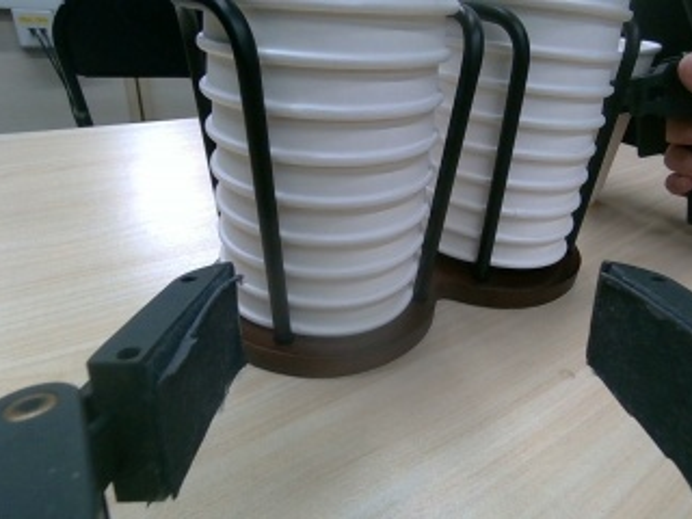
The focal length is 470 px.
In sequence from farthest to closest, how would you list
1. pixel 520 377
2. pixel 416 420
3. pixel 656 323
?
pixel 520 377 > pixel 416 420 > pixel 656 323

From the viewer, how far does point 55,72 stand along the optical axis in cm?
128.2

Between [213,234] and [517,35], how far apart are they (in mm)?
191

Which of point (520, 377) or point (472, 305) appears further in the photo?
point (472, 305)

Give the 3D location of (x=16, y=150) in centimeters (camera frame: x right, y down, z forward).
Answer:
(-26.2, -8.7, 38.4)

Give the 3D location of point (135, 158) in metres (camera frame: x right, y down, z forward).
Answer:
(-0.167, -0.080, 0.381)

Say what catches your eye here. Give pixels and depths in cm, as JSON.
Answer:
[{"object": "dark round double cup holder", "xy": [342, 344], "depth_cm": 18.5}]

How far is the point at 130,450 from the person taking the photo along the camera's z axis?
6.8 centimetres

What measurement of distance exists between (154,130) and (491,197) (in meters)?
0.36

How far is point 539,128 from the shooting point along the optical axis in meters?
0.19

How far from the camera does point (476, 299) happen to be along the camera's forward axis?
22.8 centimetres

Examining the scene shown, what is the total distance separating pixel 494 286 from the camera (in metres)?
0.23

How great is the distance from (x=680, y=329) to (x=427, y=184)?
0.379ft

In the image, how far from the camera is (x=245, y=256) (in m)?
0.18

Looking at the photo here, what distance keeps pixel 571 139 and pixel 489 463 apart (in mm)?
139

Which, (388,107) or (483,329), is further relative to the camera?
(483,329)

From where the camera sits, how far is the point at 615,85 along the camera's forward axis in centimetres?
21.5

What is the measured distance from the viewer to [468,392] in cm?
18.0
